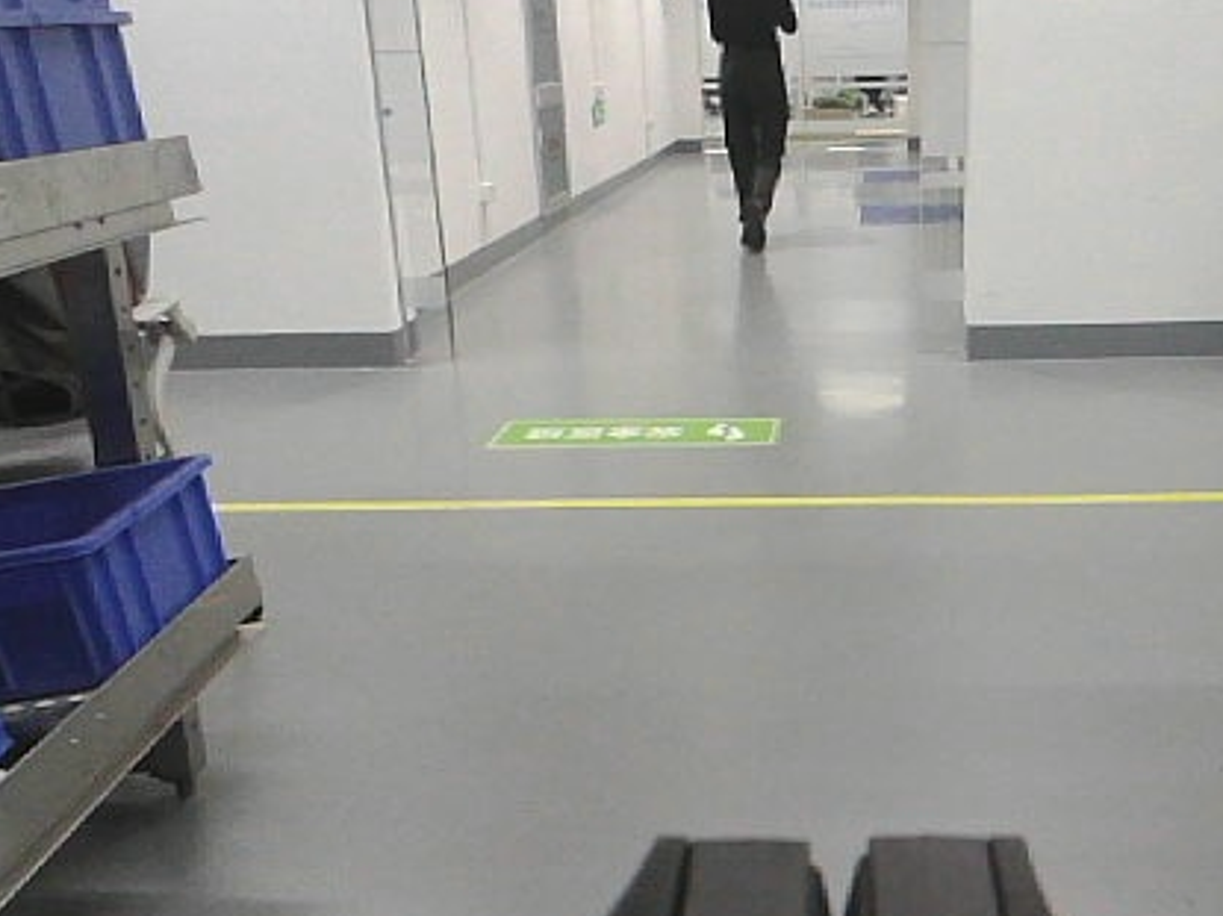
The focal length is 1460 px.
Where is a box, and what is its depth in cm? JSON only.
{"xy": [16, 83], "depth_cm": 143.4}
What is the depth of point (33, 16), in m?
1.437
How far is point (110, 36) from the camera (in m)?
1.648
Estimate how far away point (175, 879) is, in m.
1.834
